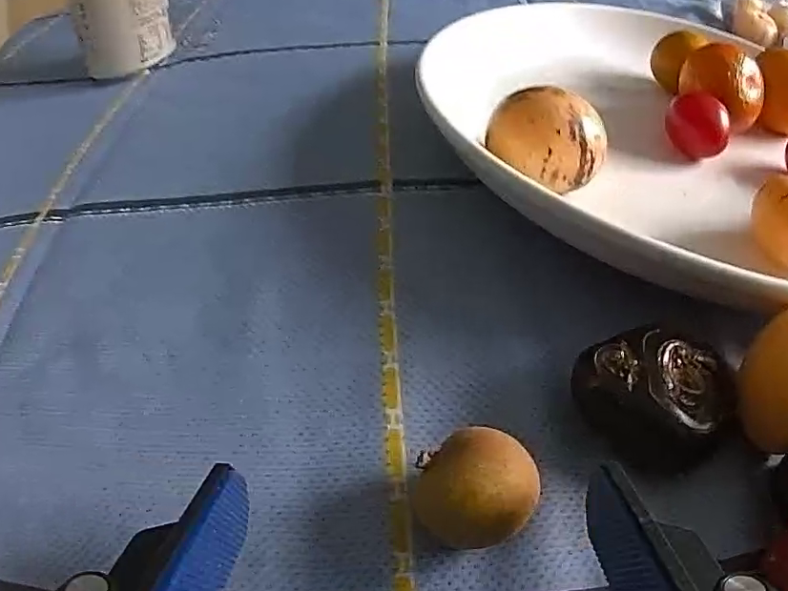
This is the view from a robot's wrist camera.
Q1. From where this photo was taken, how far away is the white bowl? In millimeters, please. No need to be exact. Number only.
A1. 261

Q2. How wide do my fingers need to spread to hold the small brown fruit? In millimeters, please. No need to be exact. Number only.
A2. 30

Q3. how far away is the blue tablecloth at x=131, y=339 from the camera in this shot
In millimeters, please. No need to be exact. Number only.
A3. 179

